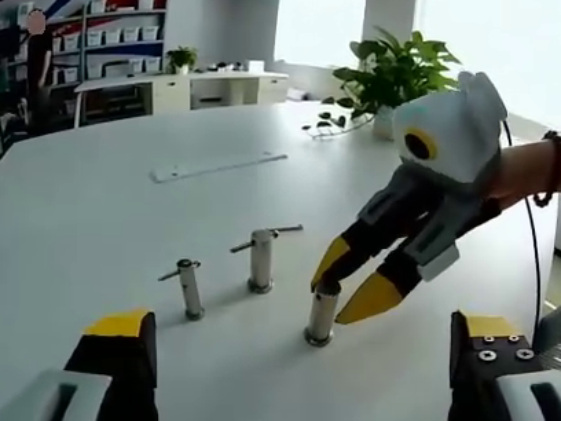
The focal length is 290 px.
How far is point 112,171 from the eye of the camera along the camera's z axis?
0.527 meters

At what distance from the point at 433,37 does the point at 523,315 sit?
2.805 m

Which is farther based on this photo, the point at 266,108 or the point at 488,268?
the point at 266,108

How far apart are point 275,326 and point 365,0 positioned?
342.0cm

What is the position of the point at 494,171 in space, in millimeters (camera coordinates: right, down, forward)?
(161, -27, 175)

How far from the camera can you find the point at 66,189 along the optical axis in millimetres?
445

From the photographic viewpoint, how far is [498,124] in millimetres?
145

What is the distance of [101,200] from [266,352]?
0.377 metres

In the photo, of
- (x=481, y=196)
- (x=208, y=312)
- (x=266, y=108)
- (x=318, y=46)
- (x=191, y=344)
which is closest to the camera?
(x=481, y=196)

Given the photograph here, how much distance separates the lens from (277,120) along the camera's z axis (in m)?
0.982

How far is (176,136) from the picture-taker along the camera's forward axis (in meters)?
0.752

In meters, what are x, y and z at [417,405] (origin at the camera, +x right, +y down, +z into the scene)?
(0.106, 0.159, 0.176)

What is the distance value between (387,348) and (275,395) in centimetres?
10.8

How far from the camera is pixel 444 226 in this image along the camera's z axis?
0.182 m

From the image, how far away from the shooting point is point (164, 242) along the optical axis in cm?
34.8

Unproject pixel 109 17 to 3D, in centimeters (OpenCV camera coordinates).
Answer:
(-302.3, -321.0, 351.4)

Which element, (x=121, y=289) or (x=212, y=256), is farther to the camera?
(x=212, y=256)

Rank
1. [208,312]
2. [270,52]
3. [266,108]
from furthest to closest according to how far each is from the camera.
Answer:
[270,52], [266,108], [208,312]

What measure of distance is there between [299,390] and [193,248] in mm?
213

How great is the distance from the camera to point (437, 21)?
2.002m

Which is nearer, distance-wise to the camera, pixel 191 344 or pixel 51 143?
pixel 191 344

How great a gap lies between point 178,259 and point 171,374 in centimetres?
15.2

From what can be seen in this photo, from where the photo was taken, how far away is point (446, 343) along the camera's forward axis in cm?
22.8
